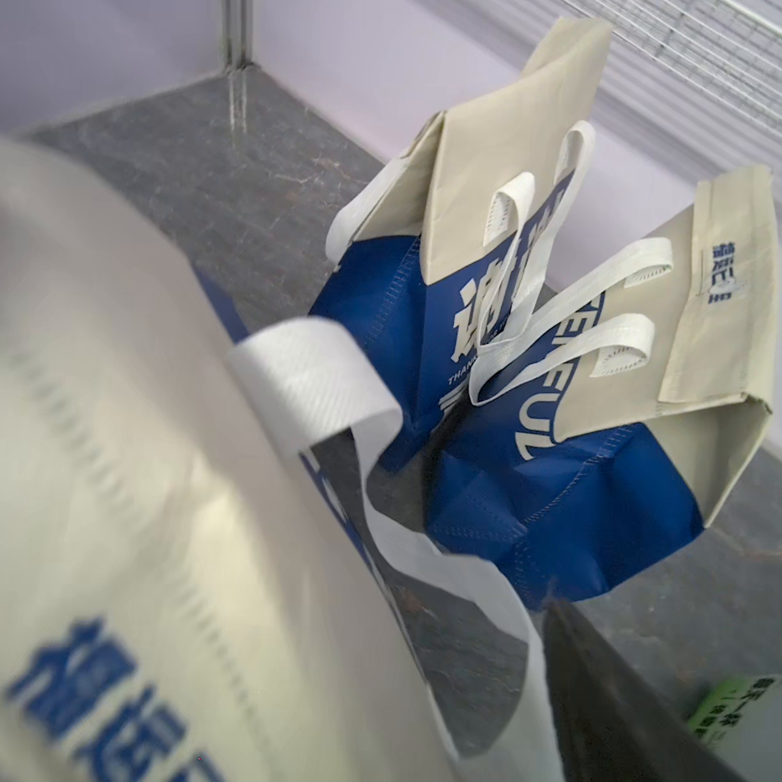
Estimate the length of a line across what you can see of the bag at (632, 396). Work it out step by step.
True size ~ 16.1 cm
Edges: (555, 296), (719, 507)
Size in the image = sqrt((719 - 555)**2 + (507 - 296)**2) = 267 px
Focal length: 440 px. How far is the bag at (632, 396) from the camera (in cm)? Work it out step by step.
Distance from the camera = focal length * true size / size in the image = 440 * 16.1 / 267 = 26.5 cm
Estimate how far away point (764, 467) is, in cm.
50.9
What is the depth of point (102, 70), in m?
0.509
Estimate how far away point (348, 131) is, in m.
0.624
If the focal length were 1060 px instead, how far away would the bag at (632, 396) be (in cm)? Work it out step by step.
Distance from the camera = focal length * true size / size in the image = 1060 * 16.1 / 267 = 63.9 cm
